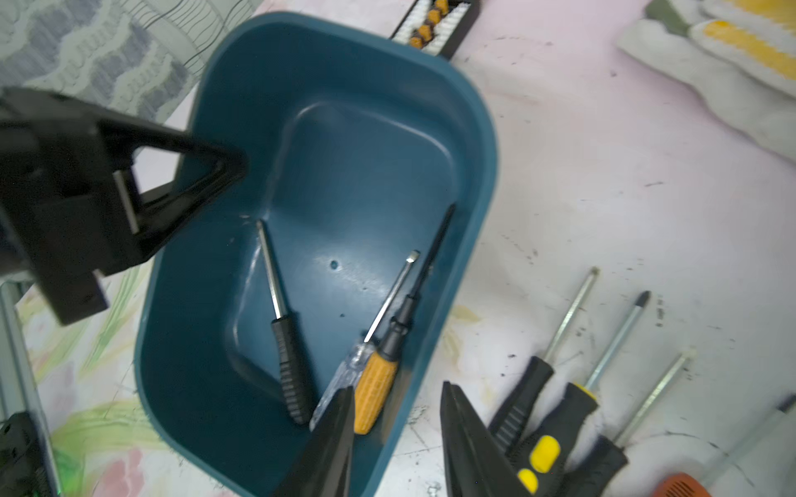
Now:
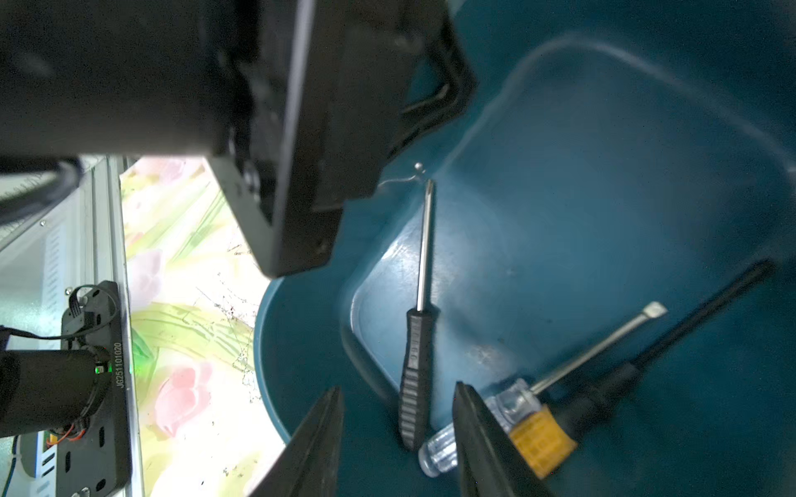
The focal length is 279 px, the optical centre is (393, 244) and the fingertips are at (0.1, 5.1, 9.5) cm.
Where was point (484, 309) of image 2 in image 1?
[325, 299]
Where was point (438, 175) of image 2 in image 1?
[263, 215]
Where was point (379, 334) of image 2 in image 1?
[264, 348]
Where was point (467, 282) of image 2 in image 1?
[309, 285]
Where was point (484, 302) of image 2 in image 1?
[324, 294]
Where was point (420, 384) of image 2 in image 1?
[292, 371]
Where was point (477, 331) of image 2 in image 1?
[325, 316]
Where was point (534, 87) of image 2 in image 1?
[301, 139]
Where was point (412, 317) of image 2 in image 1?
[274, 324]
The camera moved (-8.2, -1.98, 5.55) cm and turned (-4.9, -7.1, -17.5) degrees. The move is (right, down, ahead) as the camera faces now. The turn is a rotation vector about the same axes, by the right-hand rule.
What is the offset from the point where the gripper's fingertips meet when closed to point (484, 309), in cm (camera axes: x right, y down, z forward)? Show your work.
Same point in image 1: (325, 299)
Lens distortion: small
With the camera's turn undone = (325, 299) rotated by (4.9, 7.1, 17.5) degrees = (351, 257)
Disparity in x = 351 - 484 = -133 px
Pixels from centre = 351 - 393 = -42 px
Depth = (focal length * move right - pixels from centre * move ahead) / disparity = (279 * (-8.2) - (-42) * 5.55) / (-133) = (-2287.8 - (-233.1)) / (-133) = -2054.7 / (-133) = 15.4 cm
Right of the camera ≈ 5.0 cm
Down from the camera ≈ 3.3 cm
From the fingertips = (right, down, depth) - fingertips = (5.0, 3.3, 15.4) - (0.1, 5.1, 9.5) = (4.9, -1.8, 5.9) cm
Would closing now pinch that exact spot? no
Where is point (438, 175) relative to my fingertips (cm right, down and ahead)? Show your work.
Same point in image 1: (263, 215)
Lens distortion: small
With the camera's turn undone = (263, 215) rotated by (4.9, 7.1, 17.5) degrees = (318, 161)
Disparity in x = 318 - 438 = -120 px
Pixels from centre = 318 - 393 = -75 px
Depth = (focal length * move right - pixels from centre * move ahead) / disparity = (279 * (-8.2) - (-75) * 5.55) / (-120) = (-2287.8 - (-416.25)) / (-120) = -1871.55 / (-120) = 15.6 cm
Right of the camera ≈ 2.5 cm
Down from the camera ≈ -3.6 cm
From the fingertips = (right, down, depth) - fingertips = (2.5, -3.6, 15.6) - (0.1, 5.1, 9.5) = (2.4, -8.7, 6.1) cm
Would closing now pinch that exact spot? no
